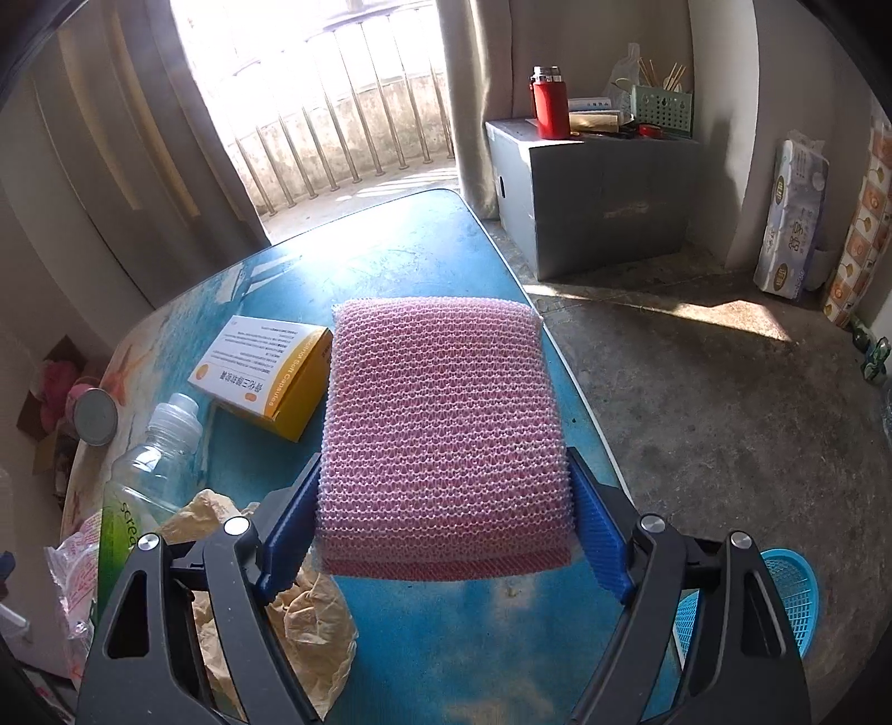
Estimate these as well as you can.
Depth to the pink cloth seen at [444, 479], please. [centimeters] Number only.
9.1
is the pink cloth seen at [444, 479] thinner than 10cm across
yes
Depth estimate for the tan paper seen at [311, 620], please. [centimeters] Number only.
10.1
